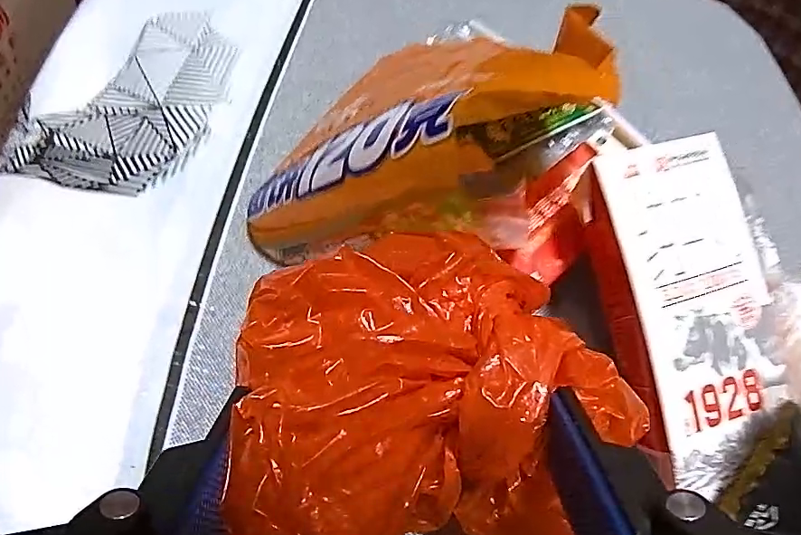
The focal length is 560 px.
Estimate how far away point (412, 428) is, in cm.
10.8
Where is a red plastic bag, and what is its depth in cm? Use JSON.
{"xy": [402, 369], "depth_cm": 11.4}
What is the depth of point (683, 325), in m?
0.153
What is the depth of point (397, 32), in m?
0.287
